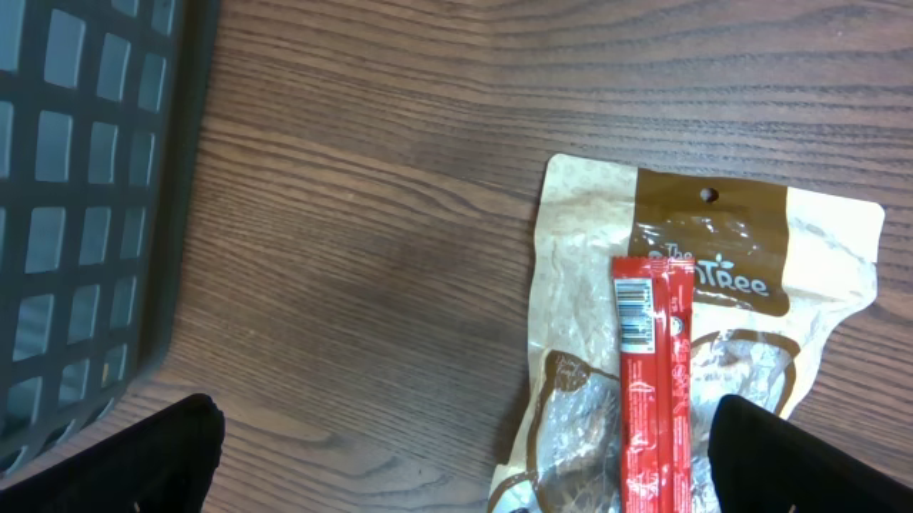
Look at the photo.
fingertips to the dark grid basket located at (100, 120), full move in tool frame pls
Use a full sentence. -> The fingertips will meet the dark grid basket after a gripper-frame move of 149 mm left, 40 mm up and 126 mm forward.
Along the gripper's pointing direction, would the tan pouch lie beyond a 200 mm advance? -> No.
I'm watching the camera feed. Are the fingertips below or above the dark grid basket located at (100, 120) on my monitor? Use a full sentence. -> In the photo, the fingertips are below the dark grid basket located at (100, 120).
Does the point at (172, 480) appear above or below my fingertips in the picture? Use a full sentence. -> The point at (172, 480) appears below the fingertips in the picture.
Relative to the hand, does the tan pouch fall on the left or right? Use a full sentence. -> In the photo, the tan pouch is found to the right of the gripper.
